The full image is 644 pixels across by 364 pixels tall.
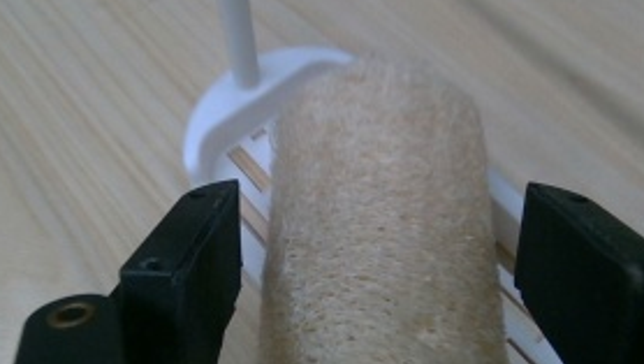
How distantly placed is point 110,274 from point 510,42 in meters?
0.149

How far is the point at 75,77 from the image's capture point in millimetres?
165

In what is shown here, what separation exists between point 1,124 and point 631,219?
0.633 ft

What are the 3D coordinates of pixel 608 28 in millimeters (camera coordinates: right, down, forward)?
(104, -55, 179)

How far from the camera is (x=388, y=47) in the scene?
0.173m

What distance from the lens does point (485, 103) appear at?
0.537ft

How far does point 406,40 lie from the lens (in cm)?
17.5

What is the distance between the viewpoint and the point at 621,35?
17.8cm

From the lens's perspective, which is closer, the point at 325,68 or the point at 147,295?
the point at 147,295

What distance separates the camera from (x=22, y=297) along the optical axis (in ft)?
0.437

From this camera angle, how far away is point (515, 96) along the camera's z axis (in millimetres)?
165

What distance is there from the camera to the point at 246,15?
121 mm

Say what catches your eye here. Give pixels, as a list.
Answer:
- white wire rack (216,119)

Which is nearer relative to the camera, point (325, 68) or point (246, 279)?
point (246, 279)

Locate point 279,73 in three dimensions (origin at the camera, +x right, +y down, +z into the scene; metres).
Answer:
(-0.012, -0.032, 0.147)

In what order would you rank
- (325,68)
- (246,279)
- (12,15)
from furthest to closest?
(12,15) > (325,68) > (246,279)

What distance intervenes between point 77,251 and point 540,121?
0.145 m

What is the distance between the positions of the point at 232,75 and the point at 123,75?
0.153 feet
